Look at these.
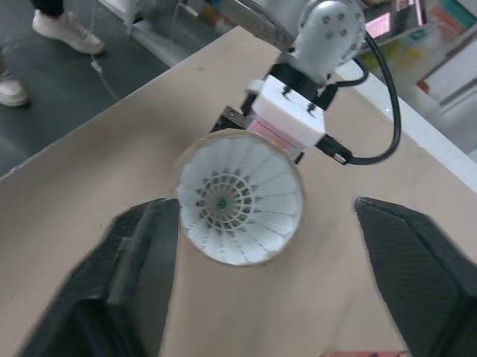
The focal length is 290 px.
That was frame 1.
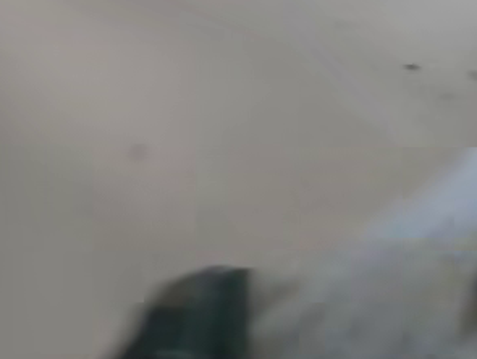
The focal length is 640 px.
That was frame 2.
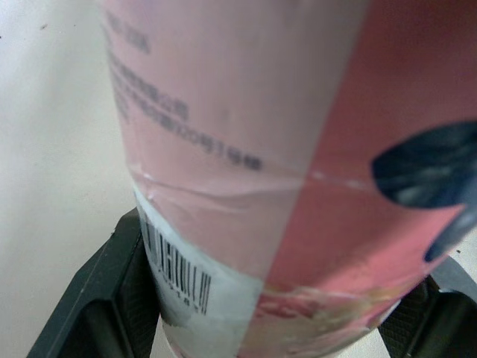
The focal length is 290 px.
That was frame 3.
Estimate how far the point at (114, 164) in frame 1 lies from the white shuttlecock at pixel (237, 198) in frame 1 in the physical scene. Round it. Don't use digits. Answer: fourteen centimetres
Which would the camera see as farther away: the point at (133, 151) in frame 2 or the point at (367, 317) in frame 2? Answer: the point at (133, 151) in frame 2
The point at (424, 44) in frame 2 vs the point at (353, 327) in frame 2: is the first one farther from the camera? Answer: yes
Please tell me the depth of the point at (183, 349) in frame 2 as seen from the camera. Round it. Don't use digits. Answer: seven centimetres
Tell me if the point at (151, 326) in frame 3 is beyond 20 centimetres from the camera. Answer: no
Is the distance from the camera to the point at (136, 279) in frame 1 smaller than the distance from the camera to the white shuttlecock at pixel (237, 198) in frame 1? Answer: yes
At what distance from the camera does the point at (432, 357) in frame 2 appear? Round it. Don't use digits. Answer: nine centimetres
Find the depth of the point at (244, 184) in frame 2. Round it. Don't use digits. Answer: eleven centimetres
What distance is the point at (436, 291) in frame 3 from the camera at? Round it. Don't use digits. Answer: six centimetres
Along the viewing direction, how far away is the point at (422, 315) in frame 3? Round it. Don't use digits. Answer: six centimetres
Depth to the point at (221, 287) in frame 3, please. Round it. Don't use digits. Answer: five centimetres
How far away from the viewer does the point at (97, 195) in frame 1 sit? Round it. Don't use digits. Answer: twenty-four centimetres
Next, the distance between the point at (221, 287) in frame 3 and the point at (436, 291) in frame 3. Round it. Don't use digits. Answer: four centimetres
